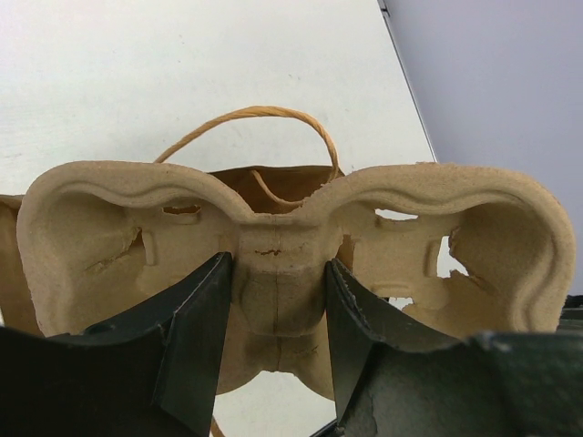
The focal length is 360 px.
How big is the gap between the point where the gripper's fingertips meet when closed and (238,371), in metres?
0.050

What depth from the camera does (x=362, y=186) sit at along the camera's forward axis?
0.407 feet

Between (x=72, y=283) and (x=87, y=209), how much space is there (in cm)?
3.1

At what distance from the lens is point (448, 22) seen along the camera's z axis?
697 millimetres

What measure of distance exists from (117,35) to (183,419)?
533mm

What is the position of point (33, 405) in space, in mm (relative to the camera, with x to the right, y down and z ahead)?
(-30, 22, 42)

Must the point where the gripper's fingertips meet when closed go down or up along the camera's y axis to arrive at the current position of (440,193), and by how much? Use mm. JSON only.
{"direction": "up", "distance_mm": 27}

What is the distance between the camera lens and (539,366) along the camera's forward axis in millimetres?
31

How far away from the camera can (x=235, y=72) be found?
1.808 ft

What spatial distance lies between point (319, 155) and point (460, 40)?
0.382 m

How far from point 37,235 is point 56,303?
0.028 m

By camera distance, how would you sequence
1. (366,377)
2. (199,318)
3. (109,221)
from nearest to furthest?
(366,377)
(199,318)
(109,221)

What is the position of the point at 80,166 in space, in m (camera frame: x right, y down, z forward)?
(-0.078, -0.021, 0.133)

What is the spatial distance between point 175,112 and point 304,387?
0.431m

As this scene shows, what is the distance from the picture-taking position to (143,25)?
1.624 ft

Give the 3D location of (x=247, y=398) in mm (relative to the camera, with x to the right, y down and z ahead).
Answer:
(-56, 233, 472)

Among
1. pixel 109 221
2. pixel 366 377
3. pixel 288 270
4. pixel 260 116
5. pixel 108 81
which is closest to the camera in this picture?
pixel 366 377

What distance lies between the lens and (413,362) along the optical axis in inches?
1.76

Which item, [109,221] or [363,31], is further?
[363,31]

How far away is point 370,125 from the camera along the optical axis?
666 millimetres

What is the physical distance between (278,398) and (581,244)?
57.4 centimetres

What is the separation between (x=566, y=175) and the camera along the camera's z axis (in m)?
0.603

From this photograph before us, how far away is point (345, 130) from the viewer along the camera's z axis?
2.079ft

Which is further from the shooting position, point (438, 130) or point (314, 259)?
point (438, 130)

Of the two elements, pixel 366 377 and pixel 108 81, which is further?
pixel 108 81

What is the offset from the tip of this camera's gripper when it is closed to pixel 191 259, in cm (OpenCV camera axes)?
(-4.2, 0.1, 2.2)

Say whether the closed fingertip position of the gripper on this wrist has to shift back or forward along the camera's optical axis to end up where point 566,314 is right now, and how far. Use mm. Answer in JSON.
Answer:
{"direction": "forward", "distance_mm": 52}
